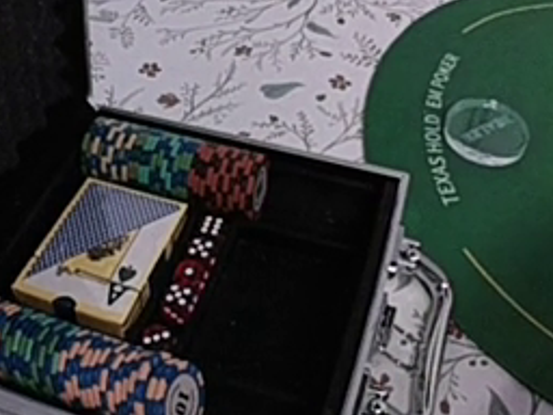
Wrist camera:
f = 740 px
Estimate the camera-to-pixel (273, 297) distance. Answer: around 15.5 inches
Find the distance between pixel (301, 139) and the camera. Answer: around 19.4 inches
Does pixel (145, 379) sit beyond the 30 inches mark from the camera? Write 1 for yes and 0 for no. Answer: 0
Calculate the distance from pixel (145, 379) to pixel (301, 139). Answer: around 8.8 inches
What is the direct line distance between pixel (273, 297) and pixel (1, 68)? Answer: around 7.3 inches
